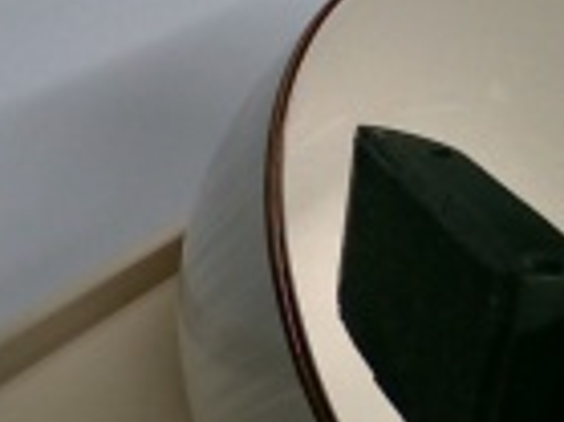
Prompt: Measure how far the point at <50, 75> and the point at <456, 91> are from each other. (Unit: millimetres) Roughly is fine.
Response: 79

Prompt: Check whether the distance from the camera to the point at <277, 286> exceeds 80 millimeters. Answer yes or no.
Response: Yes

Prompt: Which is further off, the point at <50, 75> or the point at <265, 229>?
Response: point at <50, 75>

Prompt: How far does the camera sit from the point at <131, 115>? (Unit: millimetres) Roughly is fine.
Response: 183

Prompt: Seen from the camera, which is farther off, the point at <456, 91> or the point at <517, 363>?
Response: point at <456, 91>

